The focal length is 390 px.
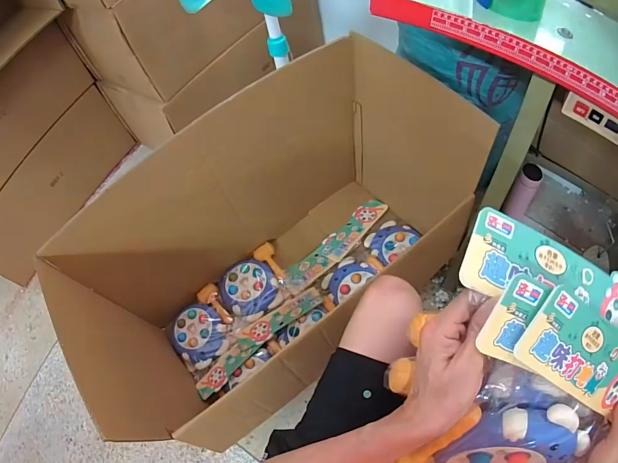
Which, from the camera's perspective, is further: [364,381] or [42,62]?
[42,62]

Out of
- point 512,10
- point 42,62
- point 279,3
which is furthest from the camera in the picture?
point 42,62

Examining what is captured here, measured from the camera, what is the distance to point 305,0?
1.31 metres

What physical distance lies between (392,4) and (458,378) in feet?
1.64

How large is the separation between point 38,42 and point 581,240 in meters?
1.73

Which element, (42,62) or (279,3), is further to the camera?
(42,62)

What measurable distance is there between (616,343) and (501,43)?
1.302ft

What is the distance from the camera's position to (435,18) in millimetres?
467

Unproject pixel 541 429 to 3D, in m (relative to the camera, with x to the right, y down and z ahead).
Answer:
(0.215, 0.176, 0.275)

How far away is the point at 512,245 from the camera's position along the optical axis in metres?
0.28

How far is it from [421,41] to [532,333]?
2.515ft

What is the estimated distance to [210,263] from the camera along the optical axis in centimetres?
100.4

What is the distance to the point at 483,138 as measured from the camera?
60.2 cm

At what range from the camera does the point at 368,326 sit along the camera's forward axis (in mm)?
492

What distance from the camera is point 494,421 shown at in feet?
0.99

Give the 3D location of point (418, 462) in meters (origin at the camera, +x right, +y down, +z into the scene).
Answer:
(0.111, 0.229, 0.327)

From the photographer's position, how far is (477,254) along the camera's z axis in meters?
0.28

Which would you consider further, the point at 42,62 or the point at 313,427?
the point at 42,62

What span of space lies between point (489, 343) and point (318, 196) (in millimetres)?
892

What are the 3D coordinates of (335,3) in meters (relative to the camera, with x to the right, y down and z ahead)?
(0.090, -0.846, 1.252)

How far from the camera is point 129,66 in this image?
888 millimetres

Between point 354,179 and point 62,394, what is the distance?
117.7cm

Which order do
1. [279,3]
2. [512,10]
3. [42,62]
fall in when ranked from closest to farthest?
1. [512,10]
2. [279,3]
3. [42,62]
